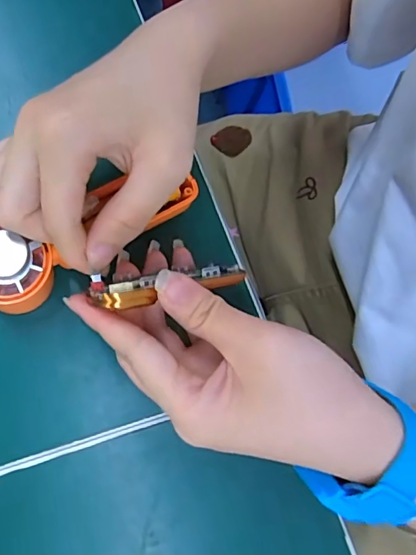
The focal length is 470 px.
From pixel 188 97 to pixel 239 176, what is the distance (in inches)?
10.68

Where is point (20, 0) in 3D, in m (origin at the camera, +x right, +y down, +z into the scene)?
(-0.126, -0.188, 0.279)

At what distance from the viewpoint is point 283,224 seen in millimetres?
450

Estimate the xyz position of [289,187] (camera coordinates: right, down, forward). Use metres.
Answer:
(0.064, -0.085, 0.450)

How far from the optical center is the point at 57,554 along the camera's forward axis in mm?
238

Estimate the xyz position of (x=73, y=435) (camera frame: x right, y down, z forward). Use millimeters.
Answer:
(-75, 84, 247)

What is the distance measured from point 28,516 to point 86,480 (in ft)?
0.12

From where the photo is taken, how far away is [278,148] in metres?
0.47

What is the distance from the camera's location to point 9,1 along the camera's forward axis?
276 mm

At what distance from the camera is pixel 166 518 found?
252mm

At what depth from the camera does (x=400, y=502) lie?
21.8cm

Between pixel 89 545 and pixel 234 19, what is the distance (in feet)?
0.90

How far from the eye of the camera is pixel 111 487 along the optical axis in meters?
0.25

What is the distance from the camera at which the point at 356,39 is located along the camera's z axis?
0.31 metres

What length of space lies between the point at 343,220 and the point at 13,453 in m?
0.27

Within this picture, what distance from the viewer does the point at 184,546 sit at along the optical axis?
0.825 ft

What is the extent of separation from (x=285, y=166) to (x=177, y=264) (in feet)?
0.78

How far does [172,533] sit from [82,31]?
30.1 centimetres
